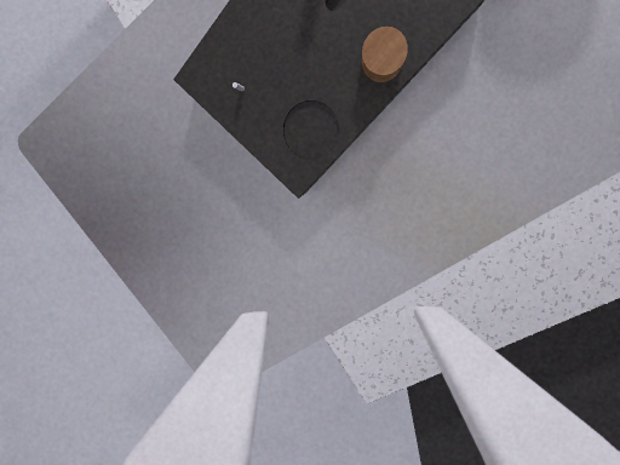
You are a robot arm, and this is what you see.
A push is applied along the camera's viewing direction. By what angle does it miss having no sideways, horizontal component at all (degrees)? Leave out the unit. 16
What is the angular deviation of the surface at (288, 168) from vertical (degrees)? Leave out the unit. 90
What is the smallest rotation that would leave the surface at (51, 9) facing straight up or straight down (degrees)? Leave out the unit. 0
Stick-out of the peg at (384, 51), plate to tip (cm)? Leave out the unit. 3
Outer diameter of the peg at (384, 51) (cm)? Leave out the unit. 3
